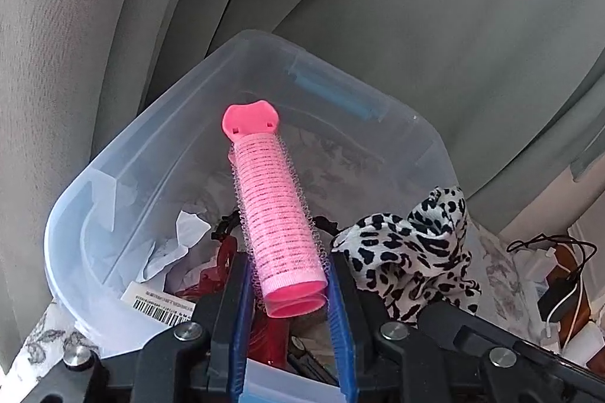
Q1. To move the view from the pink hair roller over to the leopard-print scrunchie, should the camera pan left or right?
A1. right

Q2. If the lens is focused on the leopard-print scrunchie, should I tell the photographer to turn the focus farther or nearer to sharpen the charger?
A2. farther

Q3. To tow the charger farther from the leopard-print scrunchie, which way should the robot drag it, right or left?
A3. right

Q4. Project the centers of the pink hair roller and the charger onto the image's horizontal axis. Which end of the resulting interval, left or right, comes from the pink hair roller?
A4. left

